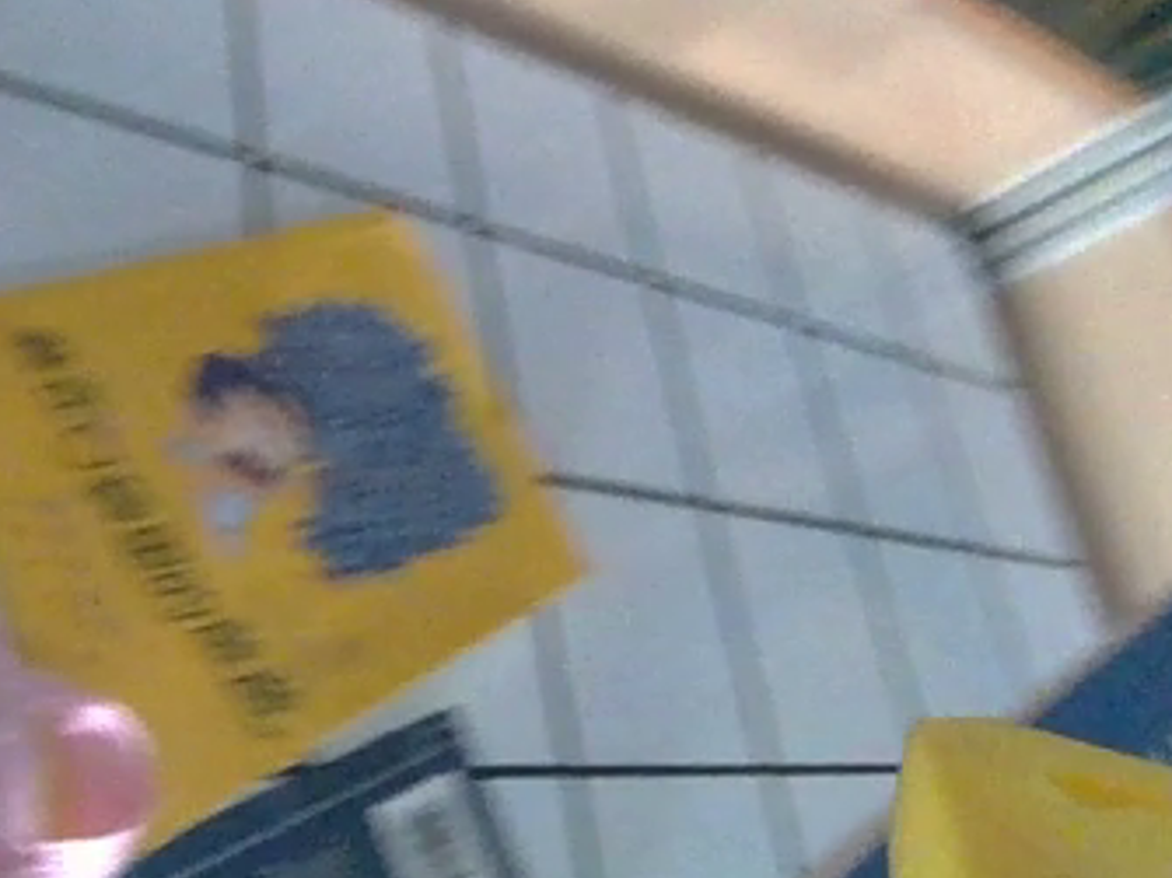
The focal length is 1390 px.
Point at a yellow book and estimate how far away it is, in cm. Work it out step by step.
Location: (239, 477)
Endpoints: (118, 272), (372, 703)
Size in pixels = √((372 - 118)² + (703 - 272)²) = 500 px
Actual size ≈ 14.0 cm
Distance = focal length · actual size / size in pixels = 1390 · 14.0 / 500 = 38.9 cm
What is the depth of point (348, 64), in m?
0.527
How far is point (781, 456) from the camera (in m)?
0.588
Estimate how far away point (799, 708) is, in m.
0.518
